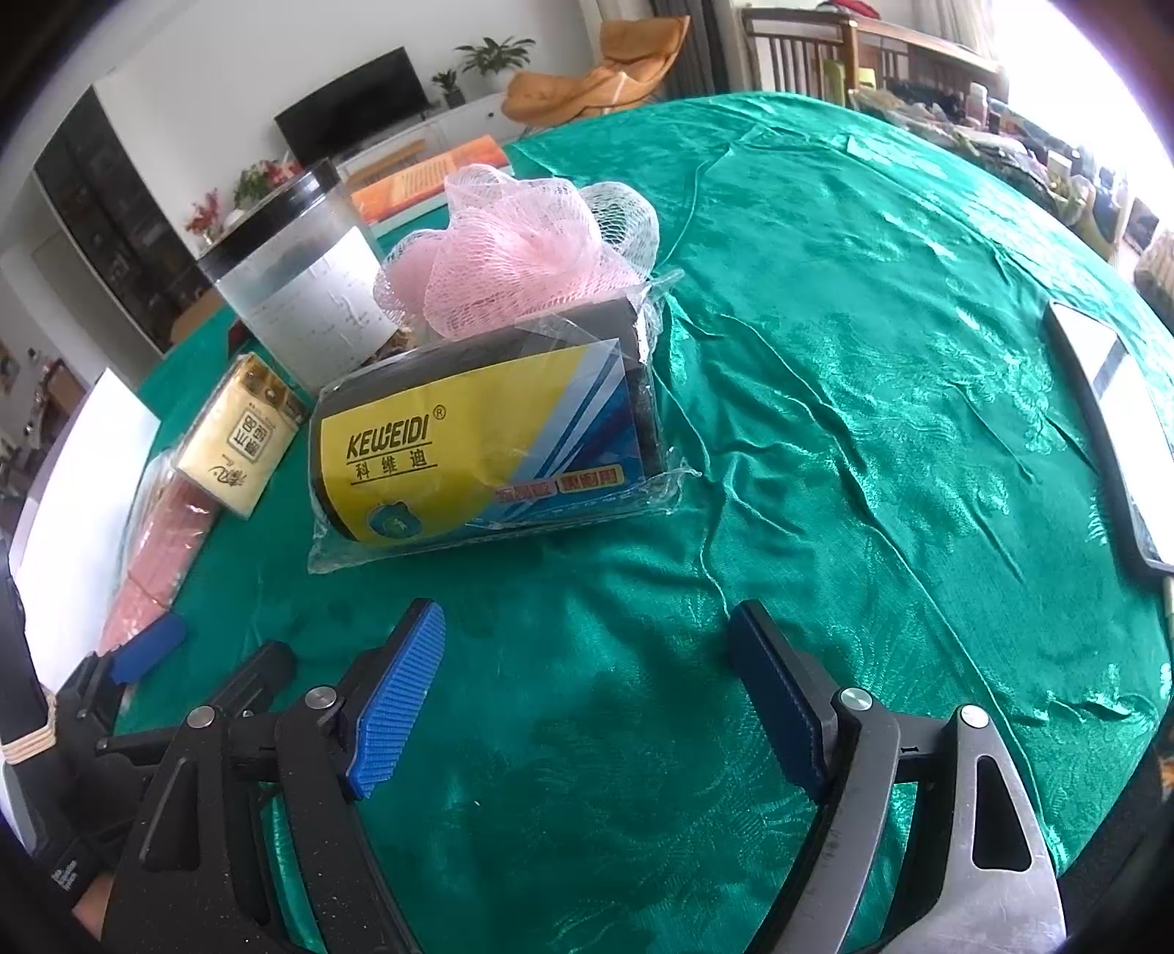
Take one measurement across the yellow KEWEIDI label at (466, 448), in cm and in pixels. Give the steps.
True size ~ 3.7 cm
Endpoints: (444, 378), (485, 506)
Size in the image = sqrt((485 - 444)**2 + (506 - 378)**2) = 134 px
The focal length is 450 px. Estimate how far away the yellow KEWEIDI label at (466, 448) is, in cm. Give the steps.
Distance = focal length * true size / size in the image = 450 * 3.7 / 134 = 12.4 cm
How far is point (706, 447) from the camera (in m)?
0.149
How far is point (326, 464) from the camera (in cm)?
12.3
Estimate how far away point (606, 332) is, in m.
0.108
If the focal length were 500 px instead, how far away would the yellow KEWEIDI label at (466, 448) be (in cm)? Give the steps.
Distance = focal length * true size / size in the image = 500 * 3.7 / 134 = 13.8 cm
